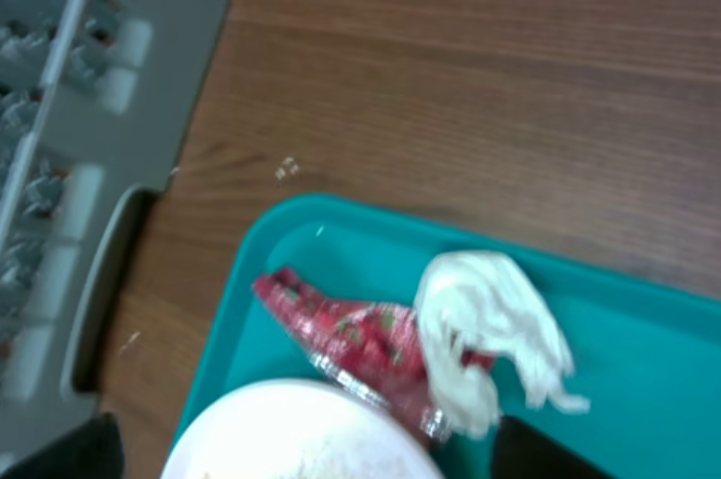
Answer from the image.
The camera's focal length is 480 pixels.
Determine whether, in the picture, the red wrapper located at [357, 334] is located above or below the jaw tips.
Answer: The red wrapper located at [357, 334] appears above the jaw tips in the picture.
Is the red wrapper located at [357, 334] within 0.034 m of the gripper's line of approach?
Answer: no
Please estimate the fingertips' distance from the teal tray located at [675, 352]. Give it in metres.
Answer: Roughly 0.209 m.
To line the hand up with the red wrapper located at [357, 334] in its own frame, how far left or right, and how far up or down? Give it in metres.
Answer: Move 0.027 m right and 0.070 m down.
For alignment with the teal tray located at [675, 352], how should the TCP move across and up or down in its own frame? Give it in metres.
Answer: You'd move 0.169 m right and 0.056 m down.
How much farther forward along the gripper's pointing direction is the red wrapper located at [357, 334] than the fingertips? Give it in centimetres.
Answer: The red wrapper located at [357, 334]: 14.6 cm.
